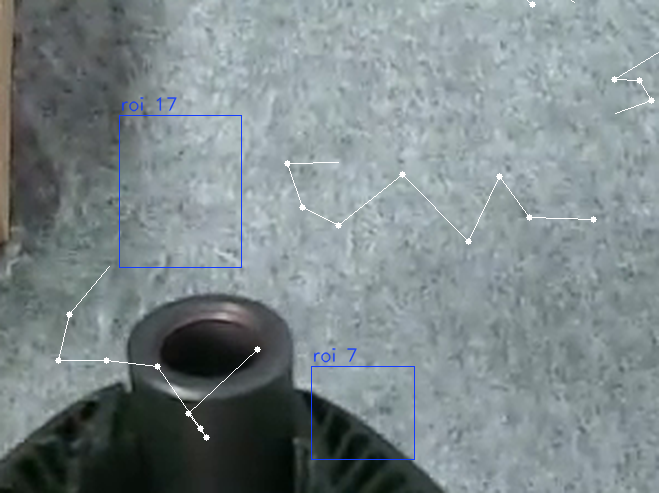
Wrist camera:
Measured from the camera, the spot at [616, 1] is 0.335 m away.
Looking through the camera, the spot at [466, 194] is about 0.309 m away.
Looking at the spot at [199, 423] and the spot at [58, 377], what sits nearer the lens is the spot at [199, 423].
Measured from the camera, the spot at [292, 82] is 0.313 m away.
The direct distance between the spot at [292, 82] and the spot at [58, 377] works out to 0.115 m.
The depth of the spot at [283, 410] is 0.117 m.
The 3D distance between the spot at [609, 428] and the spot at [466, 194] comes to 0.080 m.
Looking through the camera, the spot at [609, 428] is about 0.294 m away.
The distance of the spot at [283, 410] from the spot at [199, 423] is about 0.011 m.
